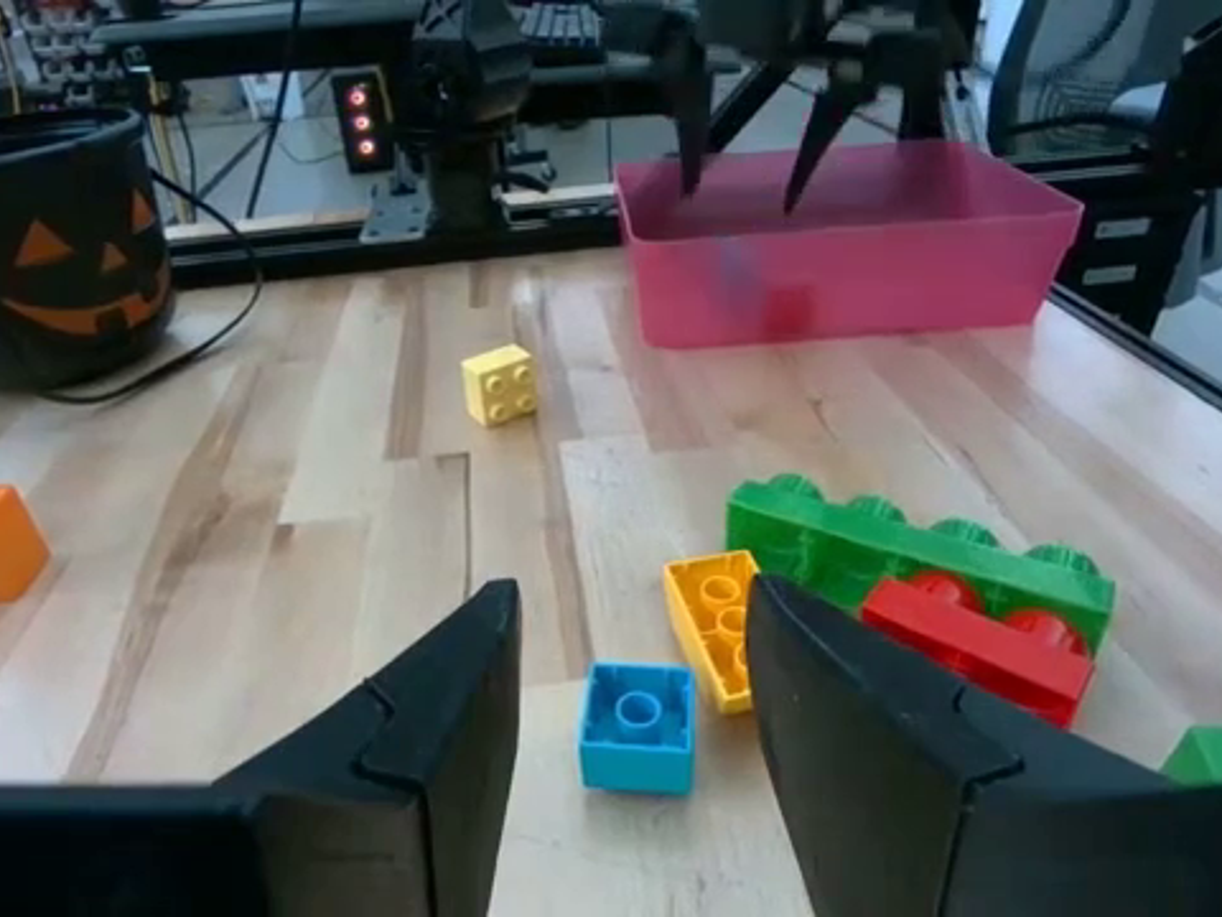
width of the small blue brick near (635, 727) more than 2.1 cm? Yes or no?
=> Yes.
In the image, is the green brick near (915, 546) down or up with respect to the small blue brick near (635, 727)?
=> Up.
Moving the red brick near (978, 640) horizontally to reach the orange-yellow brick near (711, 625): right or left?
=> Left.
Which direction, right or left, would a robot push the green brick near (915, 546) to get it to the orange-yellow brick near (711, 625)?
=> Left.
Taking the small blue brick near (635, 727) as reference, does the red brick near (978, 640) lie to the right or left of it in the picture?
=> Right.
